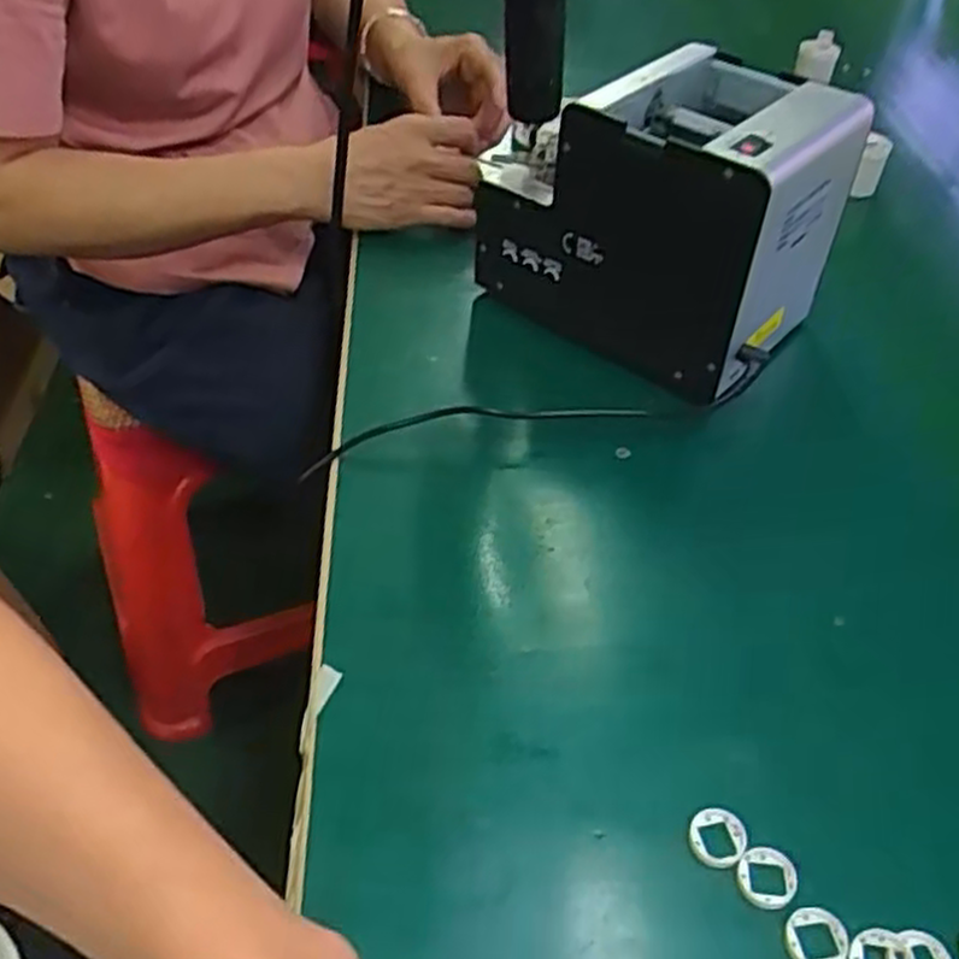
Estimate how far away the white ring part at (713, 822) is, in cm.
36.8
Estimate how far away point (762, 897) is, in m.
0.354
